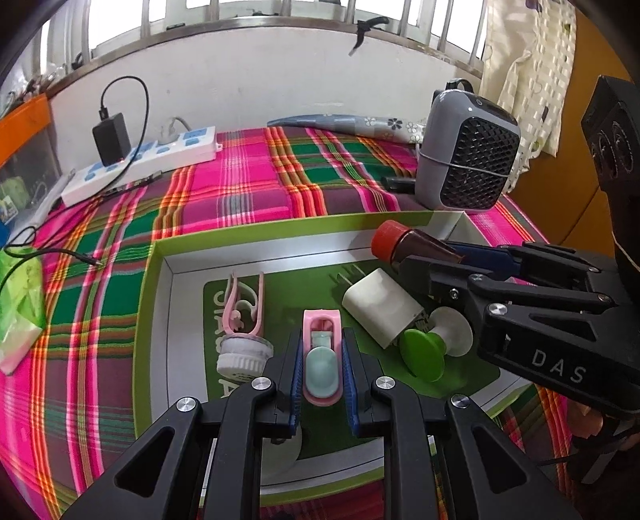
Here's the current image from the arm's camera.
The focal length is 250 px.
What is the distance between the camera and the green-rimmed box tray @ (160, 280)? 13.3 centimeters.
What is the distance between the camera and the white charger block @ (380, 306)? 13.5 centimeters.
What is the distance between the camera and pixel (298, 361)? 9.4 centimeters.
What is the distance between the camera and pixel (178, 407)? 6.1 centimeters.
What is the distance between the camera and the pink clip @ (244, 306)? 13.5 centimeters.
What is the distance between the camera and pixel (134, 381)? 8.0 centimeters.
